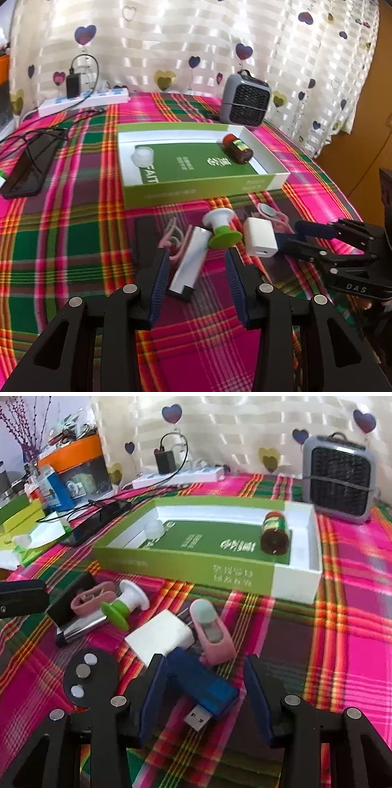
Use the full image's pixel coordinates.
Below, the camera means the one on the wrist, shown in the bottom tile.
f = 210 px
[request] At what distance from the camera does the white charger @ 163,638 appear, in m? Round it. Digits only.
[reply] 0.14
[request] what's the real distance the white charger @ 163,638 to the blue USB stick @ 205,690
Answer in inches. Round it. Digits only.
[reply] 2
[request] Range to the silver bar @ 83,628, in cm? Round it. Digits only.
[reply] 17
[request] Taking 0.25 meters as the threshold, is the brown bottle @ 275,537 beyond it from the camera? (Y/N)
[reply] N.
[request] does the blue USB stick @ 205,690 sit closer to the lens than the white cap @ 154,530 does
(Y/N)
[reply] Y.
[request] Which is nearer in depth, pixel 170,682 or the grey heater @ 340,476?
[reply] pixel 170,682
